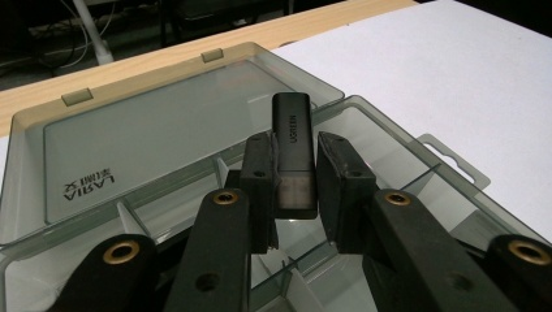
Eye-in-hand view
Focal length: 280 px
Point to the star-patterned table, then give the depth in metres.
Star-patterned table not found
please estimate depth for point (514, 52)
0.300 m
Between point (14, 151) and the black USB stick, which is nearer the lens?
The black USB stick
